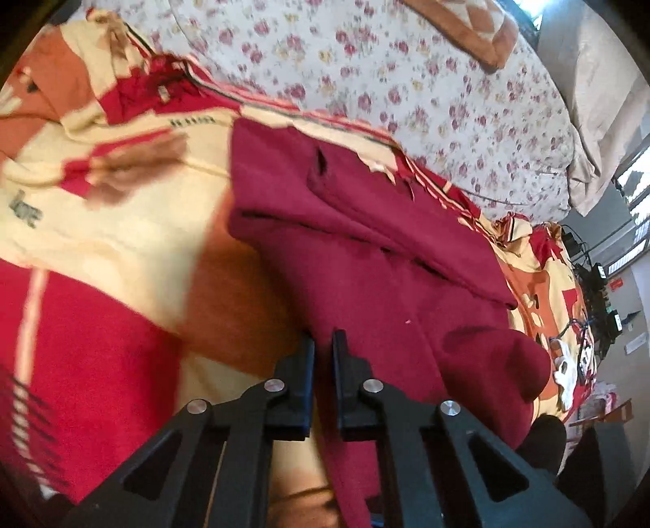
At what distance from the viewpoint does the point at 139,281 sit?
11.4 cm

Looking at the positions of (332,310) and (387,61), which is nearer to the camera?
(332,310)

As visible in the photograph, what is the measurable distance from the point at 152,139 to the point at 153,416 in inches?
9.86

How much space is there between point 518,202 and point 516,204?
13 mm

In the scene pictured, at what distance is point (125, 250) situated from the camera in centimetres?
11.4

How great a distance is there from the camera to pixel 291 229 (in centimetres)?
16.5

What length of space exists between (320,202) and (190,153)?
0.13 meters

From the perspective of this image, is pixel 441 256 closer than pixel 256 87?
Yes

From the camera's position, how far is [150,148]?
6.87 inches

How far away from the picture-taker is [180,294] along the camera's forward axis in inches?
4.96

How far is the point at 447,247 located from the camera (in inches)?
10.36

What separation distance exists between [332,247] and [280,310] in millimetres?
53

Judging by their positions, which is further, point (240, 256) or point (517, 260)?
point (517, 260)

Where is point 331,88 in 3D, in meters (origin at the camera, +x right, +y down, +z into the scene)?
(0.010, -0.293, 0.319)

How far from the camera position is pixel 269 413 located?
0.225 ft

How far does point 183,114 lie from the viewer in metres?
0.23

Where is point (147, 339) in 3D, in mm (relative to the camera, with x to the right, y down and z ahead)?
(-96, 36, 107)

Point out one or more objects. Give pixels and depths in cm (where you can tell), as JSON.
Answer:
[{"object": "floral sheet", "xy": [406, 81], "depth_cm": 32.9}, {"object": "patterned red-and-cream blanket", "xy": [102, 228]}, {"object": "maroon garment", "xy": [366, 260]}]
